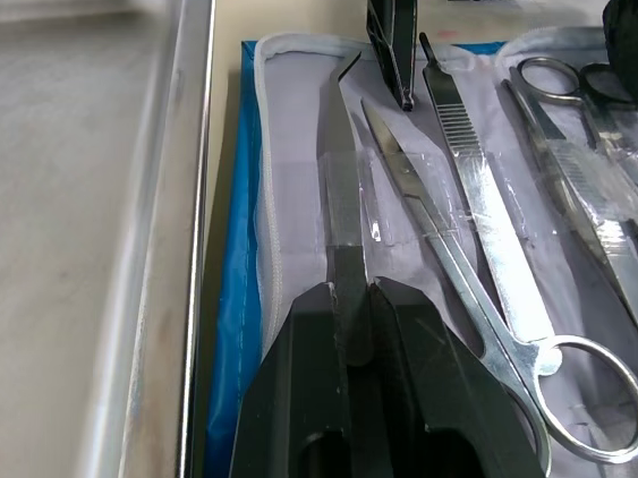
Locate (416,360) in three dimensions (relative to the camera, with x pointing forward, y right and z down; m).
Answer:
(0.067, 0.015, 0.018)

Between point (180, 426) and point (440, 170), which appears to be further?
point (440, 170)

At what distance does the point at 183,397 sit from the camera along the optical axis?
7.8 cm

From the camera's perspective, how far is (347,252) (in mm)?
107

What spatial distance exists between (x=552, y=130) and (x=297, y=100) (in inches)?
3.10

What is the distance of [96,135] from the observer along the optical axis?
13.8 centimetres

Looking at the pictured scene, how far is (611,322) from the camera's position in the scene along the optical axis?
0.101 metres

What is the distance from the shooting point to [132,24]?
17.8 centimetres

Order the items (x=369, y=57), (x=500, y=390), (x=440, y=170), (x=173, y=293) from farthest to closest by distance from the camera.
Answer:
1. (x=369, y=57)
2. (x=440, y=170)
3. (x=173, y=293)
4. (x=500, y=390)

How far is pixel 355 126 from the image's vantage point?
13.7cm

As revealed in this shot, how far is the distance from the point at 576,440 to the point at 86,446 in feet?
0.313

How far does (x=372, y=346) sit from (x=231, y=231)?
0.154 ft

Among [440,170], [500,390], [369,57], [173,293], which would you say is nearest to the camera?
[500,390]

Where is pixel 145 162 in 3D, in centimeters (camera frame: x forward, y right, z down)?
(12.8, -5.0, -2.2)

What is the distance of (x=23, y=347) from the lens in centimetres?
9.8

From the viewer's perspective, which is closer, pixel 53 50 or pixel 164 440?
pixel 164 440

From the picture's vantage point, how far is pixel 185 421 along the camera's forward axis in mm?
76

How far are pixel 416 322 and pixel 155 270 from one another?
5.6 centimetres

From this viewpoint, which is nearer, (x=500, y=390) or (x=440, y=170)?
(x=500, y=390)

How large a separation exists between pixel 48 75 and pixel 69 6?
4.7 centimetres

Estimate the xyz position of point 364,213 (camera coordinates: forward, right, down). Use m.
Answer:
(0.116, 0.012, -0.007)

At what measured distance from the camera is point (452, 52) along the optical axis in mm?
158

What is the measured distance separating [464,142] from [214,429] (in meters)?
0.104
